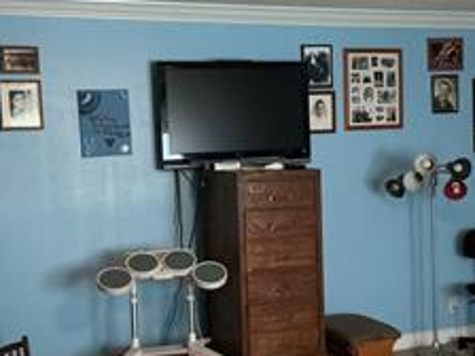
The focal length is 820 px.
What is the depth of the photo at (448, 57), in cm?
604.9
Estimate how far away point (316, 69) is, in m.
5.652
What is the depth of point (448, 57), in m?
6.034
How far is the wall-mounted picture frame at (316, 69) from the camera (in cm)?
566.7
